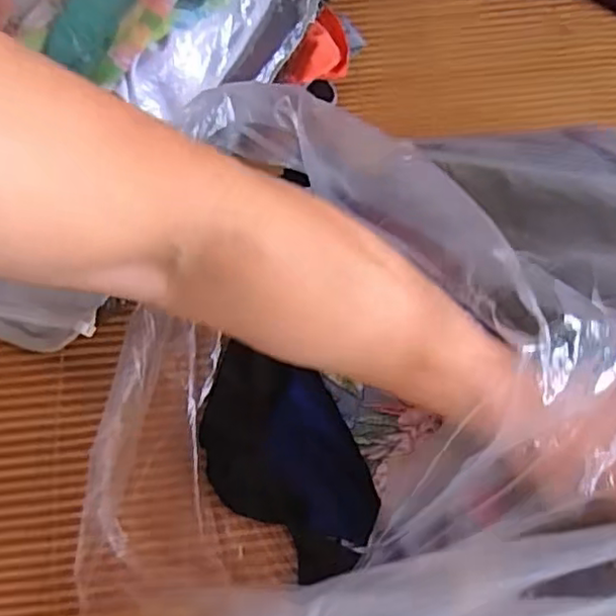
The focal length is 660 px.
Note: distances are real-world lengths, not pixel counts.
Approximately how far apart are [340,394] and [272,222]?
0.227m

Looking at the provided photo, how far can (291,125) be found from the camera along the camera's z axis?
14.83 inches

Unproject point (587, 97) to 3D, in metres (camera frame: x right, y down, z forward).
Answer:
(0.253, -0.190, 0.576)

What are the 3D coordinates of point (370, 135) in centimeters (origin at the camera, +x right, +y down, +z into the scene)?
(3.4, -9.1, 34.6)

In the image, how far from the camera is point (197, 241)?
9.52 inches

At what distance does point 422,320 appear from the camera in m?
0.293

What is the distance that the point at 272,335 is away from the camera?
10.81 inches

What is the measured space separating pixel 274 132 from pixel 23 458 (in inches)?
11.72

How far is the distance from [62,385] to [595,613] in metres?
0.386

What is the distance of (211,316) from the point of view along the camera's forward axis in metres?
0.269

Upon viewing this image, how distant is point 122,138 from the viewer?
22.5 cm

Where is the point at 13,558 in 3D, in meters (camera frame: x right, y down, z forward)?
(-0.197, 0.170, 0.469)

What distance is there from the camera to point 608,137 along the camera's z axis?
451 millimetres

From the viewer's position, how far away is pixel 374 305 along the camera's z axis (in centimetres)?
27.4

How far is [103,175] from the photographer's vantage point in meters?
0.216
